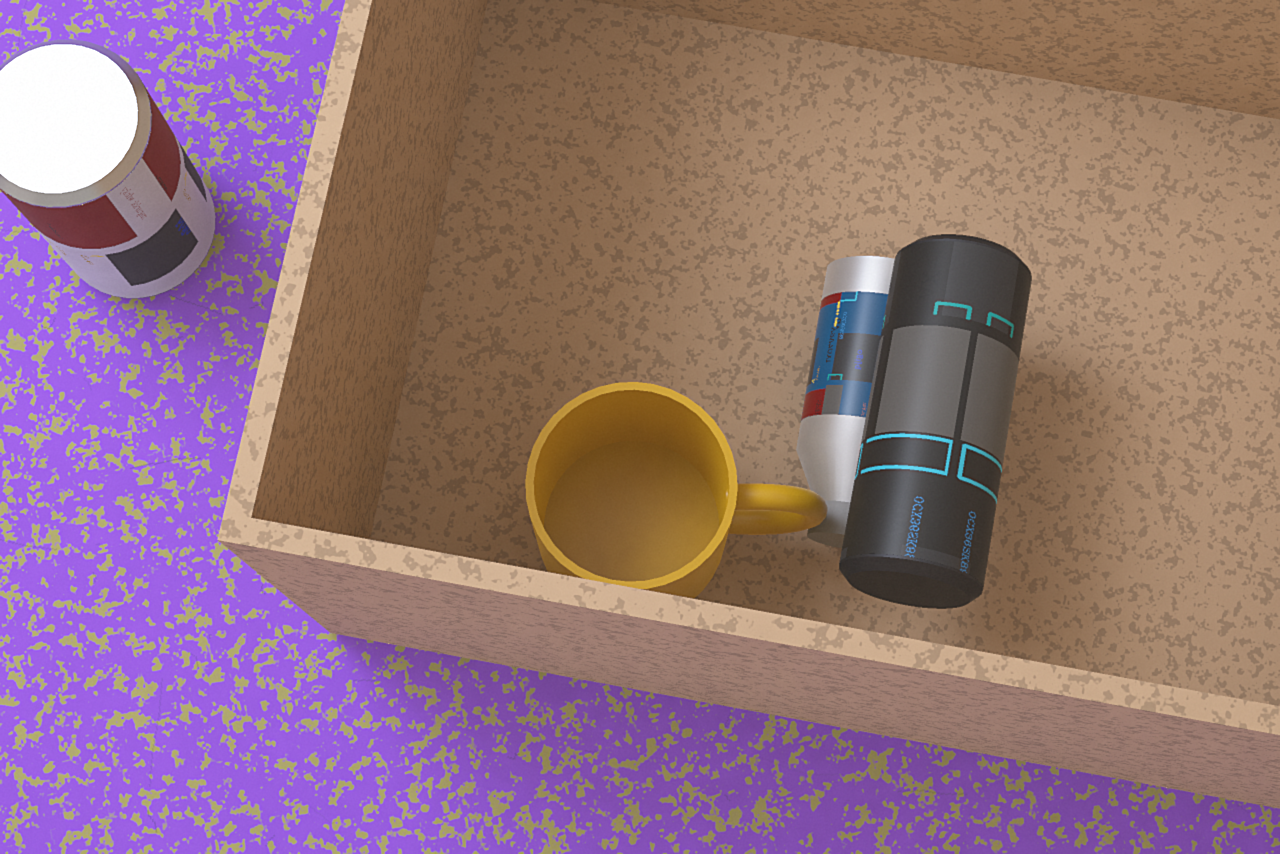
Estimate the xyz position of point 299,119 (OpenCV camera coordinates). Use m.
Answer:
(-0.148, -0.133, 0.843)

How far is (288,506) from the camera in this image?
629 mm

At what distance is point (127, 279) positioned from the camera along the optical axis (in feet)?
2.607

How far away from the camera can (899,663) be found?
57.0cm

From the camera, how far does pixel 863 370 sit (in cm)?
76.4

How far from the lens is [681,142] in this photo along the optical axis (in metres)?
0.838

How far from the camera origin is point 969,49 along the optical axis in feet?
2.724

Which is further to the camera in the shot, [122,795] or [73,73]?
[122,795]

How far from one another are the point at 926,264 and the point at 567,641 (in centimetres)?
19.9

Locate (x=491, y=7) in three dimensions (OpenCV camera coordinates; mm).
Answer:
(-65, -184, 852)

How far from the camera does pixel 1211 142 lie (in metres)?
0.838

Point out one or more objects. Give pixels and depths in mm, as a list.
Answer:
- can (100, 169): 708 mm

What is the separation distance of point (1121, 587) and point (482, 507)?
0.264 meters

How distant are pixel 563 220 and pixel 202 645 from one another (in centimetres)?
23.2

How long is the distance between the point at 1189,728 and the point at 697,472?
0.266 meters

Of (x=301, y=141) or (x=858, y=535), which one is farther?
(x=301, y=141)

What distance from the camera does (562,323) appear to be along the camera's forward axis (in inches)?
32.24

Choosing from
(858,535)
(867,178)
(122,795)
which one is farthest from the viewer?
(867,178)
